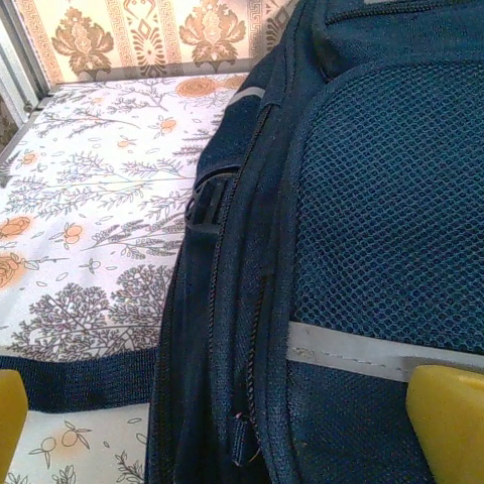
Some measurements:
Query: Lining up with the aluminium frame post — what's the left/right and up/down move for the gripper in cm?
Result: The alignment correction needed for the aluminium frame post in the tool frame is 20.8 cm left and 7.9 cm up.
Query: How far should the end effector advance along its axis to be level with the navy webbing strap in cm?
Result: Counting only the direction the gripper points, the navy webbing strap is ahead of the jaw tips by 6.7 cm.
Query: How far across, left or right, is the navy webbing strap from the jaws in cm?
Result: The lateral offset of the navy webbing strap from the gripper fingertips is 7.4 cm left.
